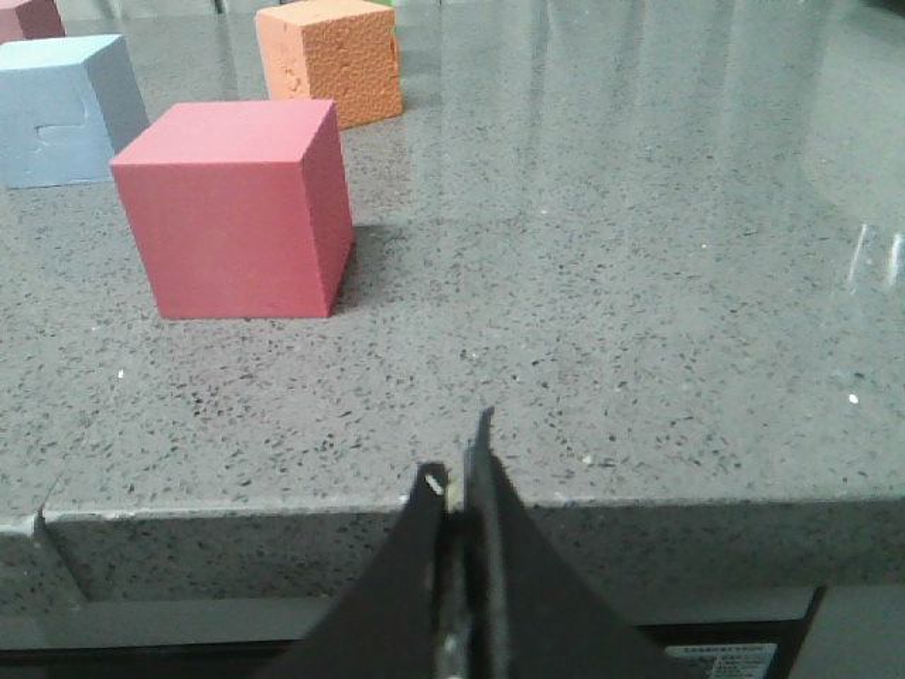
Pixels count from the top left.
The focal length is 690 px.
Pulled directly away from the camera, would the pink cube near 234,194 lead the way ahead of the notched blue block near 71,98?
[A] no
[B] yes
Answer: A
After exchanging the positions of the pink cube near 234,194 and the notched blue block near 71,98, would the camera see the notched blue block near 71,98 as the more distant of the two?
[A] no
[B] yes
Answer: A
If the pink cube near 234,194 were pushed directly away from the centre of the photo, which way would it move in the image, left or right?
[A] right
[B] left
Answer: B
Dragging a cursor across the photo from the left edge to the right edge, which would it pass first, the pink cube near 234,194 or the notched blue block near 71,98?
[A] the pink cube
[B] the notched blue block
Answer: B
